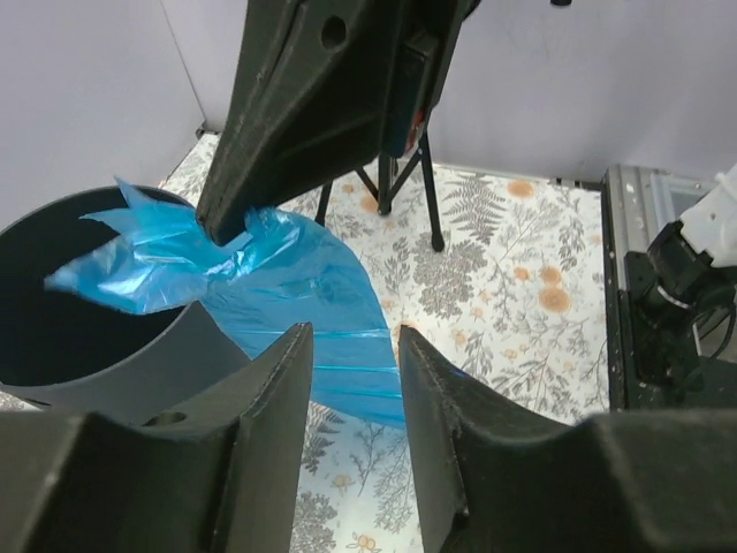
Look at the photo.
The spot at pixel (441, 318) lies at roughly 58 cm from the camera.
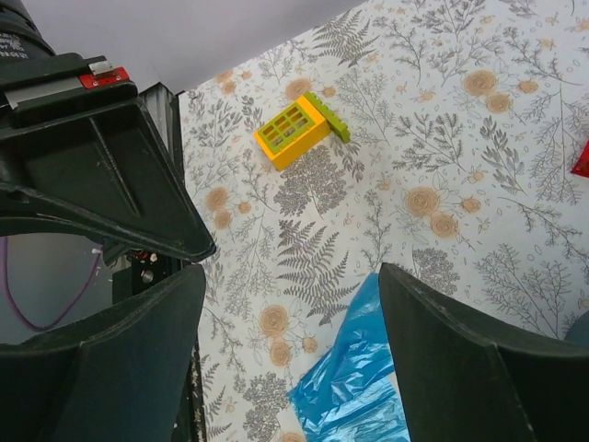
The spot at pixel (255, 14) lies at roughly 64 cm from the camera.
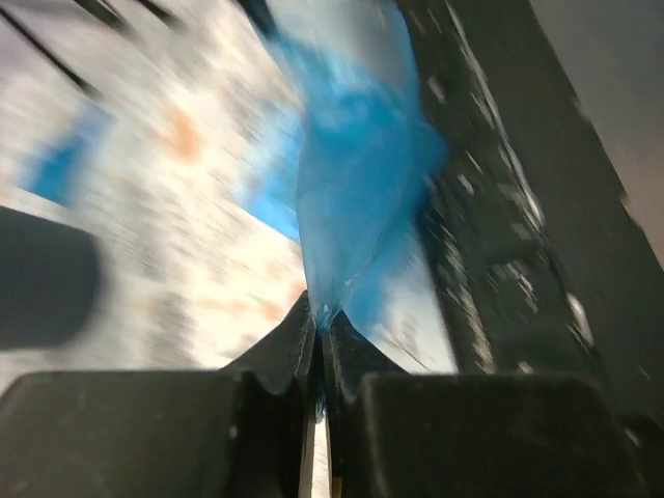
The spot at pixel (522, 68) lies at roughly 32 cm from the camera.
